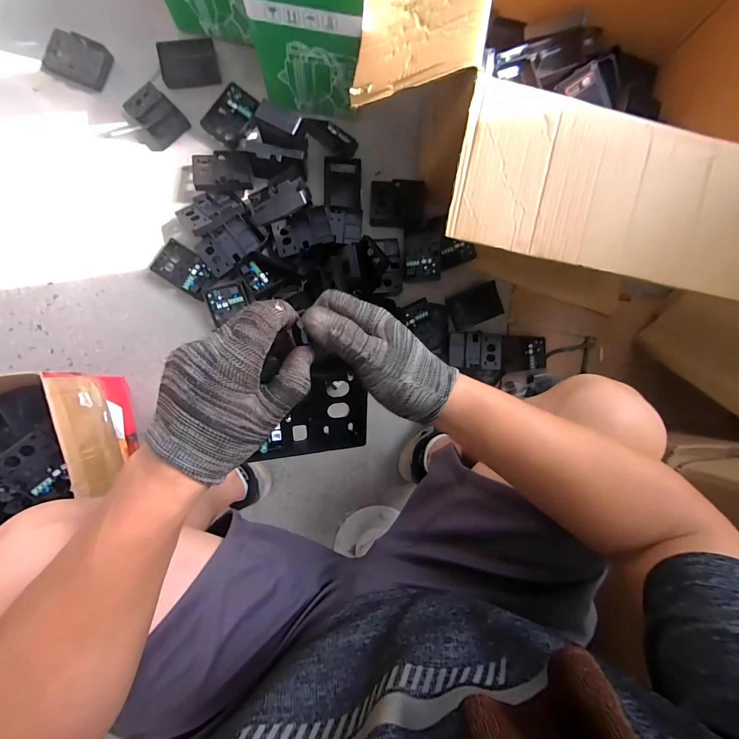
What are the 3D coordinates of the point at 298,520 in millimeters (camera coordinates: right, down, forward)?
(-164, 349, 763)

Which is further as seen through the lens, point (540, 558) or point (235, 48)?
point (235, 48)

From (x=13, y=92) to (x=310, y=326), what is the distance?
41.43 inches

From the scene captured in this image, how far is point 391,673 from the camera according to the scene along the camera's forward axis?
249mm

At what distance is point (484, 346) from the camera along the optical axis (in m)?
0.768

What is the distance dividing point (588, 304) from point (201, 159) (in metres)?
0.984

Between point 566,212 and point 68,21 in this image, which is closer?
point 566,212

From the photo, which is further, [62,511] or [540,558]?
[540,558]

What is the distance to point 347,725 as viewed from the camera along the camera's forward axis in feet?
0.776

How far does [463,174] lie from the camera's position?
47.4 cm

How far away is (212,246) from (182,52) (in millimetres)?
437

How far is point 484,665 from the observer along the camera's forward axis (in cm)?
25.8

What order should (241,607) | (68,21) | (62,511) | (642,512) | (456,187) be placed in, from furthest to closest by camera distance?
(68,21) > (456,187) > (241,607) > (62,511) > (642,512)

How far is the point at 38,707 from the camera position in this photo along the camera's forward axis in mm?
194

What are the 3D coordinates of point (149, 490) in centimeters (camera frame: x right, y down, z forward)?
(-14.7, 8.1, 22.0)

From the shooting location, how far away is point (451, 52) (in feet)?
1.606

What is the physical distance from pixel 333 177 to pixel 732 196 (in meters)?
0.742

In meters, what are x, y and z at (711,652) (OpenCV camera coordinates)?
(0.200, 0.165, 0.193)

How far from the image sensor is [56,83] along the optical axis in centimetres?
72.0

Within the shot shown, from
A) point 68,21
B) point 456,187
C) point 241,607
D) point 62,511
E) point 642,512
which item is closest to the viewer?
point 642,512

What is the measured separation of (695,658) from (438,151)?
0.800 metres

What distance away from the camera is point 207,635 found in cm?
32.5

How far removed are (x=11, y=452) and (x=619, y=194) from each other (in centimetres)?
105.8
